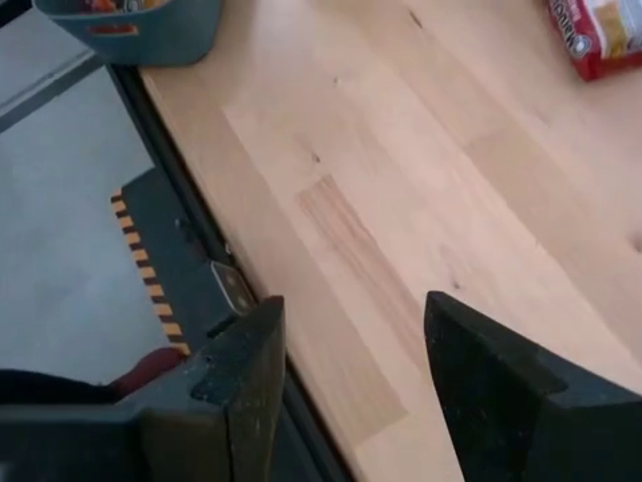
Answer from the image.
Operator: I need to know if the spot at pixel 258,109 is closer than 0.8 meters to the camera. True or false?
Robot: True
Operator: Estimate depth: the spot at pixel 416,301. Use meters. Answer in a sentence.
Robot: The z-distance from the camera to the spot at pixel 416,301 is 0.307 meters.
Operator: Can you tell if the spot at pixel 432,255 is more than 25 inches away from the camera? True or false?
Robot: False
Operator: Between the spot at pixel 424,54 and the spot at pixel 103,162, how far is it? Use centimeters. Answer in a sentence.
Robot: The distance of the spot at pixel 103,162 from the spot at pixel 424,54 is about 137.7 centimeters.
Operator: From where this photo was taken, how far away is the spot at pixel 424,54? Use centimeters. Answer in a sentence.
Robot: The spot at pixel 424,54 lies at roughly 36.2 centimeters from the camera.
